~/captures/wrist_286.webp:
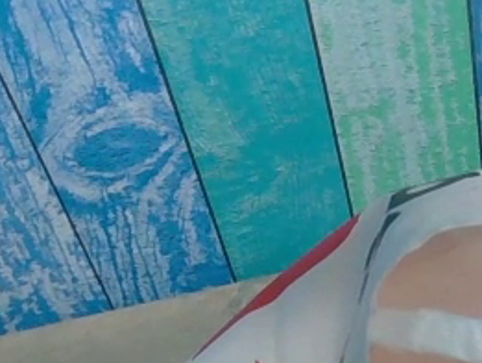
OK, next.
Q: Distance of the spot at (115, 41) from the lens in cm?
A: 45.1
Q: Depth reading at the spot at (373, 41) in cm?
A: 44.9
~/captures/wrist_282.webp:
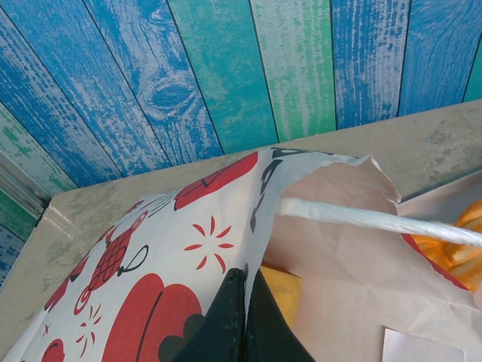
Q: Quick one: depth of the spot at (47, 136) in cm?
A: 46.7
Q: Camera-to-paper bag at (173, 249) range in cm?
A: 13.4
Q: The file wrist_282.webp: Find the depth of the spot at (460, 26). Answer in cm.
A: 37.1
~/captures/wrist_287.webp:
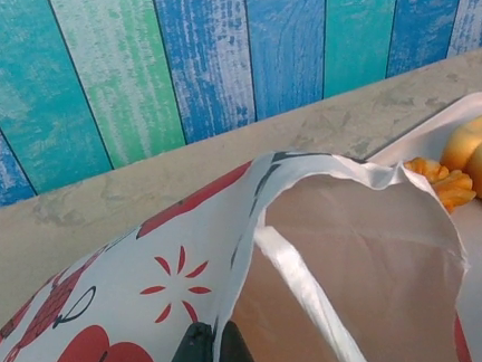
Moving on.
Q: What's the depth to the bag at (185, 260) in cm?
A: 11.4
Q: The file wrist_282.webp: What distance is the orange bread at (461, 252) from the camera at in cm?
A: 25.2
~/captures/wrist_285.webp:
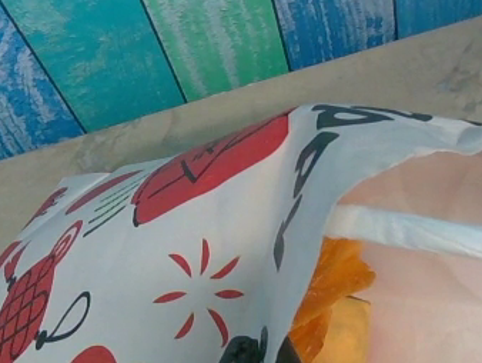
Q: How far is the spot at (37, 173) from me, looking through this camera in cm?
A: 46.4
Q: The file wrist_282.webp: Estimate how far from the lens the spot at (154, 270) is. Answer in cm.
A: 13.3
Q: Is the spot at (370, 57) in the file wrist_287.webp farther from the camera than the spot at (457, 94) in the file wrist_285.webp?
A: yes
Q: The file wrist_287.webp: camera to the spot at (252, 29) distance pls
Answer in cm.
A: 48.7
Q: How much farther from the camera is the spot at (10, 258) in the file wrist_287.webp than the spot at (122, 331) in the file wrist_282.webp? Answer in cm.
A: 29.4
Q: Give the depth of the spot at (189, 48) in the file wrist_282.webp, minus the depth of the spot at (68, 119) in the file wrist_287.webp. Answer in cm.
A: -7.9
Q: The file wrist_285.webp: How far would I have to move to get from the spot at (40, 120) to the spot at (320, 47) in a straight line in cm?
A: 24.7
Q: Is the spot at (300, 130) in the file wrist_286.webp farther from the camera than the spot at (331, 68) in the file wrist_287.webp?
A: no
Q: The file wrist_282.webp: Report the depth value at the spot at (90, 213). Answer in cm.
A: 46.8
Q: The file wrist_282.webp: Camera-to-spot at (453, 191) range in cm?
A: 32.9
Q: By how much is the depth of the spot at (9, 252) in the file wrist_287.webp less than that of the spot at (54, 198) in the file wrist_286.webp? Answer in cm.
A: 7.8
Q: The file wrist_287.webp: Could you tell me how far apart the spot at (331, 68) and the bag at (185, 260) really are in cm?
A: 49.1
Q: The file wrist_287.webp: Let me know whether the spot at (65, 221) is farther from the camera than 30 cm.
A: yes
